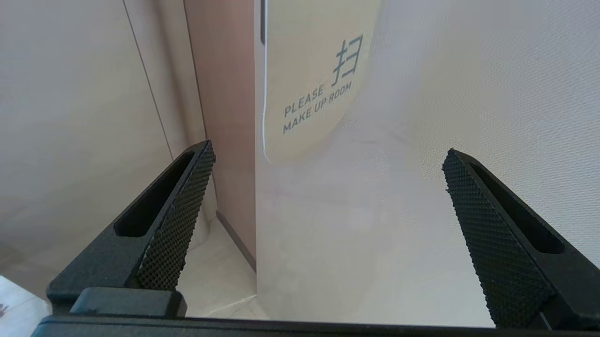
> In this picture, how far from the camera is the sign near (314, 80)?
1) 16 cm
2) 32 cm
1)
> Estimate how far from the lens point (301, 67) is.
1) 7 cm
2) 10 cm
3) 15 cm
3)
> Guess how far point (541, 69) is from the lens.
1) 14 cm
2) 24 cm
3) 40 cm
1)
> What depth would a depth sensor at the camera report for point (536, 18)?
1) 3 cm
2) 7 cm
3) 1 cm
4) 14 cm
4)
> How far is point (420, 245) from me, looking through this camera?
1) 10 cm
2) 16 cm
3) 27 cm
4) 44 cm
3)
> Quick one: depth of point (540, 20)?
1) 14 cm
2) 25 cm
1)
> How far off is point (395, 77) from whoever took this picture?
1) 40 cm
2) 21 cm
3) 11 cm
4) 6 cm
2)
